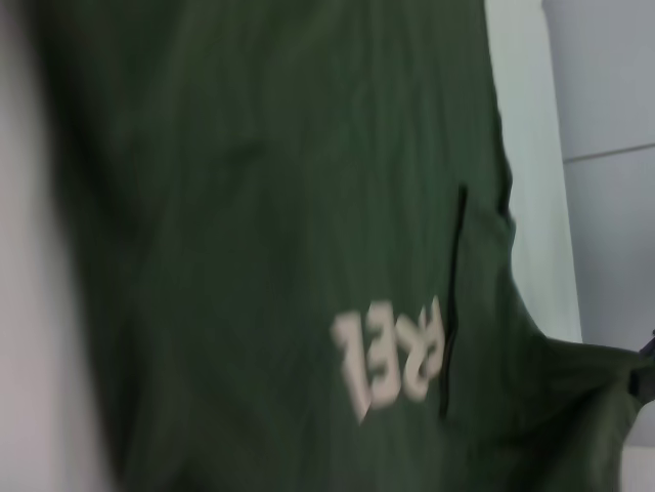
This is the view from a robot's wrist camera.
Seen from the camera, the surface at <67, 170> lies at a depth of 19.7 centimetres.
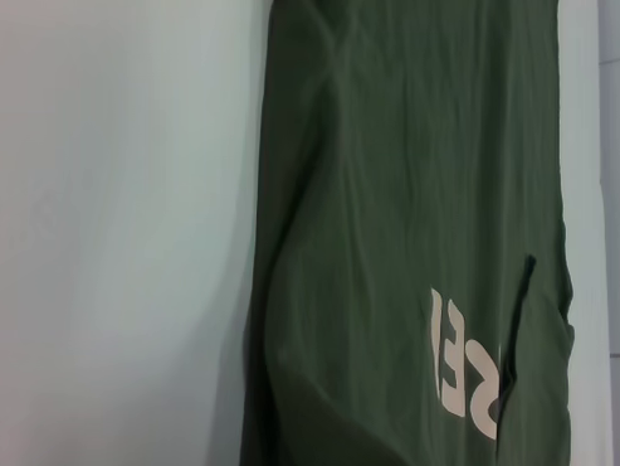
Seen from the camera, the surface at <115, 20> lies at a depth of 17.7 centimetres.
